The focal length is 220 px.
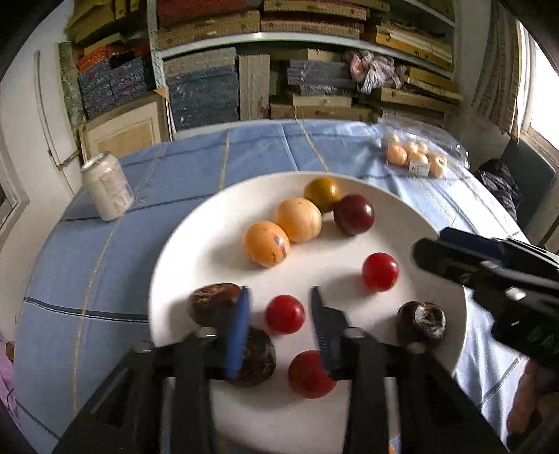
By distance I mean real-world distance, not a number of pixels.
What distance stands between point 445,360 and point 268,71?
127.1 cm

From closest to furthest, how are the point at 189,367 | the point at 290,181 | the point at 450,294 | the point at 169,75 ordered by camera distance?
the point at 189,367
the point at 450,294
the point at 290,181
the point at 169,75

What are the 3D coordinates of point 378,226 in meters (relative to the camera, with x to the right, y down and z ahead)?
(0.103, -0.012, 0.210)

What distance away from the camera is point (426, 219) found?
18.1cm

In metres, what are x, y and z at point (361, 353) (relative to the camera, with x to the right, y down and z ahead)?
(0.029, 0.041, 0.065)

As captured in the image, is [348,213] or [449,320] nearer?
[449,320]

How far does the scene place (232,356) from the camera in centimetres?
7.0

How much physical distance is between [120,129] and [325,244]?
126.2 centimetres

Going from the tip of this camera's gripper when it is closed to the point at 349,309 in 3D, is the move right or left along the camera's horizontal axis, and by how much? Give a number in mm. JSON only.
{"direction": "right", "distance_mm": 54}

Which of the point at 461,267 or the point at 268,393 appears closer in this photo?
the point at 461,267

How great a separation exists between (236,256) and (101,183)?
0.21 meters

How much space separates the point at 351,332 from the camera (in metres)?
0.08

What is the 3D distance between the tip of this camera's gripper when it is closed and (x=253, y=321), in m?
0.04

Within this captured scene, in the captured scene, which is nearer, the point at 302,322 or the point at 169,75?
the point at 302,322

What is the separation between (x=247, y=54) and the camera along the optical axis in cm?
82.9

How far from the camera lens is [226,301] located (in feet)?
0.42

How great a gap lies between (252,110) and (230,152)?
89.4 centimetres

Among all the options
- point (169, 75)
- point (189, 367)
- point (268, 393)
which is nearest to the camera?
point (189, 367)

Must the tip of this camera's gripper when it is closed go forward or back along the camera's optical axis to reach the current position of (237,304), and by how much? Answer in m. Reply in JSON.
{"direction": "back", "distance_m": 0.029}

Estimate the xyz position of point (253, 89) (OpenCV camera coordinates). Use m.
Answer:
(-0.147, -0.801, 0.957)

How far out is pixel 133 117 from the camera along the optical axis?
2.644 feet

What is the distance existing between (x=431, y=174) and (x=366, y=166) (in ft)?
0.44

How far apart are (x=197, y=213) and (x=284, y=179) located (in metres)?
0.10

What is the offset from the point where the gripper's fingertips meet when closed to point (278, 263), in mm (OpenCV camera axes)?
(-1, -13, 47)

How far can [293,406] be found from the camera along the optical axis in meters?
0.10

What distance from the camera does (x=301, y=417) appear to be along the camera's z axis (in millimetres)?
97

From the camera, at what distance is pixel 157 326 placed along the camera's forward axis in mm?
117
